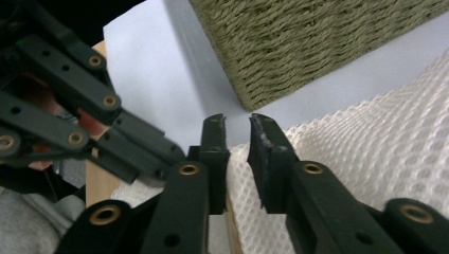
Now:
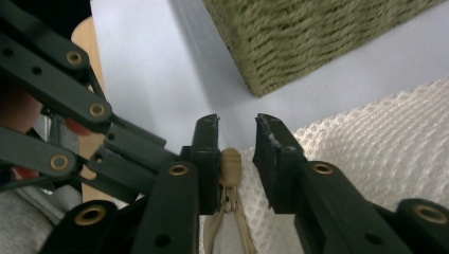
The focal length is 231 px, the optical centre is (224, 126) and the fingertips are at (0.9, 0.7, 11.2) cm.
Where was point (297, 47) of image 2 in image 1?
[280, 67]
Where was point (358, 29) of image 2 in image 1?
[333, 53]
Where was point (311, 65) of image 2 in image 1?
[296, 83]
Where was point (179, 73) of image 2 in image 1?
[180, 90]
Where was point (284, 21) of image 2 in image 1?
[267, 46]
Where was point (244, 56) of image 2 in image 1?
[234, 75]
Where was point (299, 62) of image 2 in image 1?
[284, 81]
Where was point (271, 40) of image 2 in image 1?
[257, 62]
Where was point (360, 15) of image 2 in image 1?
[333, 41]
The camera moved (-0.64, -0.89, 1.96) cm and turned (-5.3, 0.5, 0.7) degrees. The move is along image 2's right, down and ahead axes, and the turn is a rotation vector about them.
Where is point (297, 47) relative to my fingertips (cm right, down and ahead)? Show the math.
In image 1: (280, 67)
Lens distortion: small
Corrected for the turn = (280, 67) rotated by (5.3, -0.5, -0.7) degrees = (279, 43)
Shift in x = 279 - 297 = -18 px
Pixels from centre = 279 - 224 = 55 px
Depth = (focal length × move right - pixels from centre × move ahead) / shift = (231 × (-0.64) - 55 × 1.96) / (-18) = (-147.84 - 107.8) / (-18) = -255.64 / (-18) = 14.2 cm
Right of the camera = (x - centre x) × depth / focal length = (297 - 224) × 14.2 / 231 = 4.5 cm
Down from the camera = (y - centre y) × depth / focal length = (47 - 126) × 14.2 / 231 = -4.9 cm
From the fingertips = (right, down, depth) - fingertips = (4.5, -4.9, 14.2) - (0.9, 0.7, 11.2) = (3.6, -5.6, 3.0) cm
Between the fingers? no
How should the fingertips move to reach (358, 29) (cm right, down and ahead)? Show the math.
In image 1: (333, 53)
Lens distortion: small
Corrected for the turn = (333, 53) rotated by (5.3, -0.5, -0.7) degrees = (333, 28)
Shift in x = 333 - 358 = -25 px
Pixels from centre = 333 - 224 = 109 px
Depth = (focal length × move right - pixels from centre × move ahead) / shift = (231 × (-0.64) - 109 × 1.96) / (-25) = (-147.84 - 213.64) / (-25) = -361.48 / (-25) = 14.5 cm
Right of the camera = (x - centre x) × depth / focal length = (358 - 224) × 14.5 / 231 = 8.4 cm
Down from the camera = (y - centre y) × depth / focal length = (29 - 126) × 14.5 / 231 = -6.1 cm
From the fingertips = (right, down, depth) - fingertips = (8.4, -6.1, 14.5) - (0.9, 0.7, 11.2) = (7.5, -6.8, 3.3) cm
Between the fingers? no
